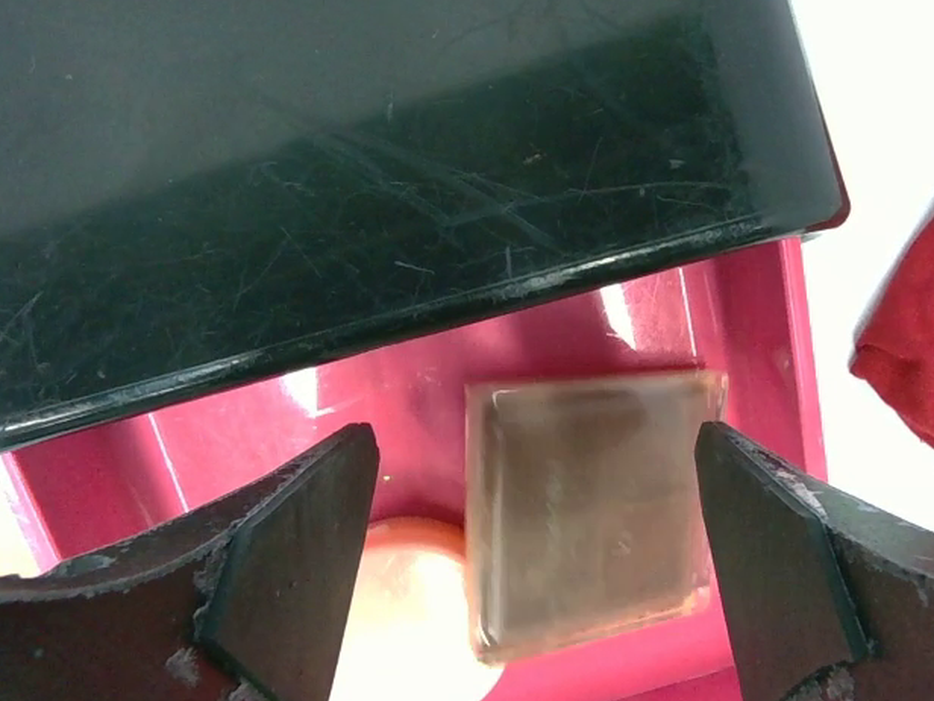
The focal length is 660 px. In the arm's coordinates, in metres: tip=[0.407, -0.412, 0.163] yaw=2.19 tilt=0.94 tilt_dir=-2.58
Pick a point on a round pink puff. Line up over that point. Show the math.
Round pink puff: at (399, 604)
Spot straight below the gripper: (534, 436)
Error right in the picture ~ -0.034 m
Error up in the picture ~ -0.042 m
Picture right, in the arm's axes = (cos(yaw), sin(yaw)) = (cos(2.19), sin(2.19)) = (-0.580, 0.814)
Picture up, in the arm's axes = (-sin(yaw), cos(yaw)) = (-0.814, -0.580)
Move = error right * picture right + error up * picture up = -0.034 * (-0.580, 0.814) + (-0.042) * (-0.814, -0.580) = (0.054, -0.003) m
Target = tip + move = (0.407, -0.412) + (0.054, -0.003) = (0.461, -0.415) m
Length of the move = sqrt(0.054**2 + (-0.003)**2) = 0.054 m
Lined up to begin with (within 0.02 m)? 0.054 >= 0.02, so no
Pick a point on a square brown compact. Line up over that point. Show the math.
Square brown compact: at (589, 515)
Spot straight below the gripper: (534, 436)
Error right in the picture ~ 0.013 m
Error up in the picture ~ -0.020 m
Picture right, in the arm's axes = (cos(yaw), sin(yaw)) = (cos(2.19), sin(2.19)) = (-0.580, 0.814)
Picture up, in the arm's axes = (-sin(yaw), cos(yaw)) = (-0.814, -0.580)
Move = error right * picture right + error up * picture up = 0.013 * (-0.580, 0.814) + (-0.020) * (-0.814, -0.580) = (0.009, 0.022) m
Target = tip + move = (0.407, -0.412) + (0.009, 0.022) = (0.416, -0.390) m
Length of the move = sqrt(0.009**2 + 0.022**2) = 0.024 m
Lined up to begin with (within 0.02 m)? 0.024 >= 0.02, so no
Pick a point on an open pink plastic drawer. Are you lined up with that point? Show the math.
Open pink plastic drawer: at (763, 340)
Spot straight below the gripper: (534, 436)
Error right in the picture ~ 0.054 m
Error up in the picture ~ 0.021 m
Picture right, in the arm's axes = (cos(yaw), sin(yaw)) = (cos(2.19), sin(2.19)) = (-0.580, 0.814)
Picture up, in the arm's axes = (-sin(yaw), cos(yaw)) = (-0.814, -0.580)
Move = error right * picture right + error up * picture up = 0.054 * (-0.580, 0.814) + 0.021 * (-0.814, -0.580) = (-0.048, 0.032) m
Target = tip + move = (0.407, -0.412) + (-0.048, 0.032) = (0.359, -0.380) m
Length of the move = sqrt((-0.048)**2 + 0.032**2) = 0.058 m
Lined up (within 0.02 m)? 0.058 >= 0.02, so no
